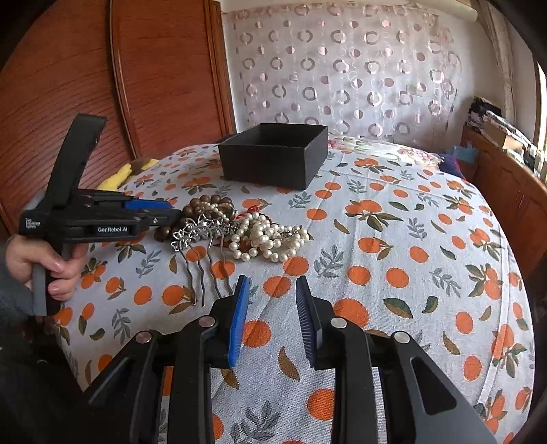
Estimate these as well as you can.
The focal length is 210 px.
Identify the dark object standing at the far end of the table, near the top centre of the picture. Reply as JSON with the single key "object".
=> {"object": "black open-topped box"}
Which is closer to the camera if you compare the orange-fruit print cover at (x=393, y=256) and the surface at (x=413, y=344)? Tell me briefly.
=> Looks like the surface at (x=413, y=344).
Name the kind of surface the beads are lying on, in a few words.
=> a table covered with a printed cloth
In three-dimensional space, how far apart are the orange-fruit print cover at (x=393, y=256) and the surface at (x=288, y=135)? Tell me briefly.
=> 26.7cm or so.
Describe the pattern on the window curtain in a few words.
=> rows of ring shapes
